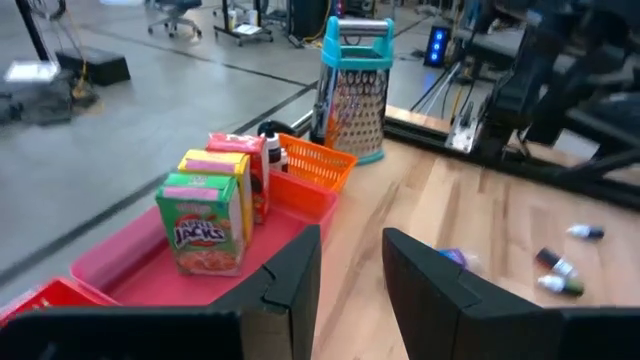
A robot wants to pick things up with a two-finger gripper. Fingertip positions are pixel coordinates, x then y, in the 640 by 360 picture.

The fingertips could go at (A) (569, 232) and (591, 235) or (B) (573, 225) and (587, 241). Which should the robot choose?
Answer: B

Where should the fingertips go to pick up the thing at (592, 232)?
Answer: [[580, 222], [584, 246]]

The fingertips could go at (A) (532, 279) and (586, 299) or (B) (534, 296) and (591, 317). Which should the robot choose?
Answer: A

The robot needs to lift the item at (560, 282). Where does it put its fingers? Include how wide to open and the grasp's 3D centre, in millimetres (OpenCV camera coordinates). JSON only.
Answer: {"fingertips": [[530, 281], [587, 293]], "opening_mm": 69, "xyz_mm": [306, 135, 416]}

